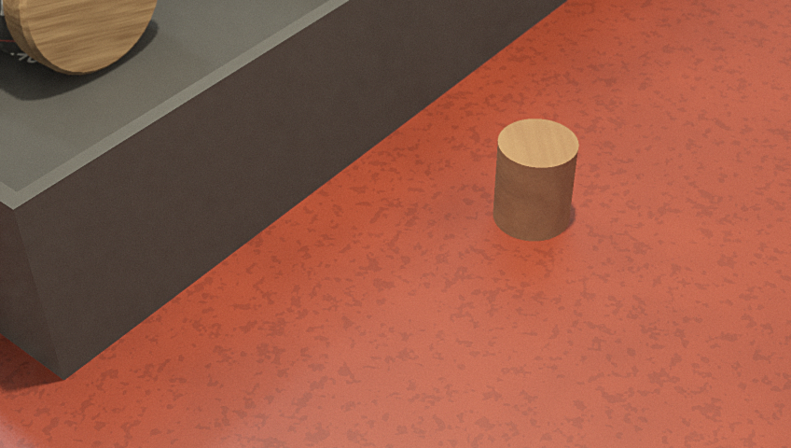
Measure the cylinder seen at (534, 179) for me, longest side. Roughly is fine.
About 5 cm
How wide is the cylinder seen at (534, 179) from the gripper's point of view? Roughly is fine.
About 3 cm
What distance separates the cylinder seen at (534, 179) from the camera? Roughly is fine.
About 41 cm
